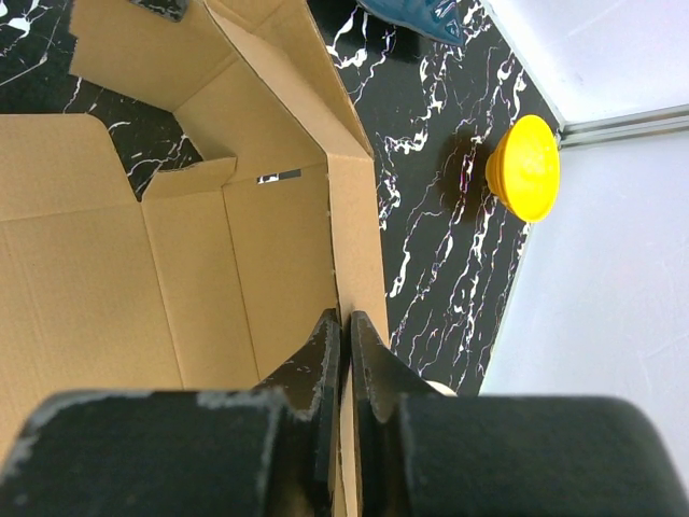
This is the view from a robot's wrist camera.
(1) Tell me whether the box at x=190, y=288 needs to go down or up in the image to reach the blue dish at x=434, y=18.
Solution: up
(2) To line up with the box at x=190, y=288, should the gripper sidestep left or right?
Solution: left
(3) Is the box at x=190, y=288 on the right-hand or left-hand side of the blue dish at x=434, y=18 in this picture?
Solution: left
